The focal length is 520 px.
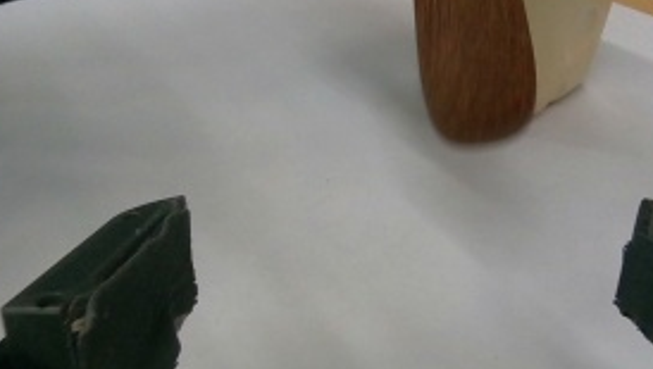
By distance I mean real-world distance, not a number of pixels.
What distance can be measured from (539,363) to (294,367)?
0.090 meters

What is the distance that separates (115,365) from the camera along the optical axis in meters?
0.069

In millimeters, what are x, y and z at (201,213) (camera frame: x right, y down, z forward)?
(-60, 14, 256)

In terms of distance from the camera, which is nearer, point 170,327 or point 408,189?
point 170,327

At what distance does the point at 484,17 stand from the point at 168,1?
301 millimetres

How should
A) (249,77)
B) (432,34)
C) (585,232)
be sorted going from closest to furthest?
1. (585,232)
2. (432,34)
3. (249,77)

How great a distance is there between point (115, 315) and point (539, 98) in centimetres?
25.7

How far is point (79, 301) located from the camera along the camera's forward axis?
6.3 cm

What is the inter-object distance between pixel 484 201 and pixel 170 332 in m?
0.190

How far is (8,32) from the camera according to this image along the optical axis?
0.421 m

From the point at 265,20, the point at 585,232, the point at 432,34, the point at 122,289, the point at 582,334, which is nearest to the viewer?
the point at 122,289

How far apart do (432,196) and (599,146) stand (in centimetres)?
9.8

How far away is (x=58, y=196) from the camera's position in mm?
274

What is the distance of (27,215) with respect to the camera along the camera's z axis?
0.265 metres

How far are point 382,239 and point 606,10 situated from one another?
0.171 metres

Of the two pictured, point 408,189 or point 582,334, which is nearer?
point 582,334

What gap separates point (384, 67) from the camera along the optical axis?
0.340m

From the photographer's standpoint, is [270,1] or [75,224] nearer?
[75,224]

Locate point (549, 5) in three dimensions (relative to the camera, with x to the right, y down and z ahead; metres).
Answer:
(0.103, -0.082, 0.234)

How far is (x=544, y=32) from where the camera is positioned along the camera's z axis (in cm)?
24.3

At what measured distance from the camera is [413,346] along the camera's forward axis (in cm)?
19.3

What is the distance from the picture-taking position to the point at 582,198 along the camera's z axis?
0.785 ft

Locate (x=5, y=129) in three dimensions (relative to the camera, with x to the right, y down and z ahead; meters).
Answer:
(-0.193, -0.033, 0.323)
